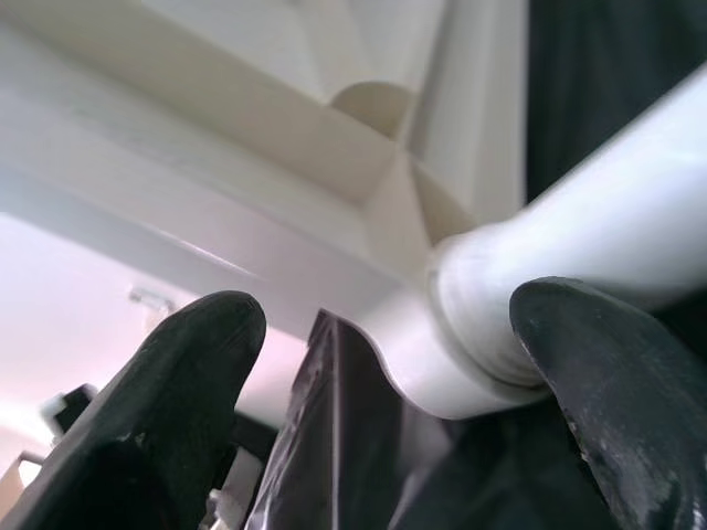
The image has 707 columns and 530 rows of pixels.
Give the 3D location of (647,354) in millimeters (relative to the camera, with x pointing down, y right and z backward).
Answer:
(14, 43, -64)

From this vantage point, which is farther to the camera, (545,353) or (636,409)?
(545,353)

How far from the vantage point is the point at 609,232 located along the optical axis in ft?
0.25

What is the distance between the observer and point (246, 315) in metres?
0.09

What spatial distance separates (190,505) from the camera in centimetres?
6.8

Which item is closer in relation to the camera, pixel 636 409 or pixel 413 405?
pixel 636 409

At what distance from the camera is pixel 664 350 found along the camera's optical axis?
63 mm

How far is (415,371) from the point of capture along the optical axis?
0.12 metres

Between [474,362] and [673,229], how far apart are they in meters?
0.05

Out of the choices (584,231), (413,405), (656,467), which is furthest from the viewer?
(413,405)

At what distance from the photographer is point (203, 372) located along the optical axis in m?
0.07

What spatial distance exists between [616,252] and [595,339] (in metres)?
0.02

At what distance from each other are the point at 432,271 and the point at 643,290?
1.81 inches

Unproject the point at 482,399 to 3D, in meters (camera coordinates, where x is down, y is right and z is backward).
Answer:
(0.033, 0.031, -0.105)

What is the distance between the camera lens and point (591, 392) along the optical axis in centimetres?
7.4

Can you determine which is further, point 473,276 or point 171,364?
point 473,276

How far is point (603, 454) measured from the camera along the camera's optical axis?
0.07 metres

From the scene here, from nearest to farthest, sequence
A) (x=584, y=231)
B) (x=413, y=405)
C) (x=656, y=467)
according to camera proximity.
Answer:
1. (x=656, y=467)
2. (x=584, y=231)
3. (x=413, y=405)

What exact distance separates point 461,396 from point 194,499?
0.215ft

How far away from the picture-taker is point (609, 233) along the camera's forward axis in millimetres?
77

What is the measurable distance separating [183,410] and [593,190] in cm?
7.8

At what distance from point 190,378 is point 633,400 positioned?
0.215ft

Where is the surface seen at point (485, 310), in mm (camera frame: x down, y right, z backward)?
(12, 30, -99)
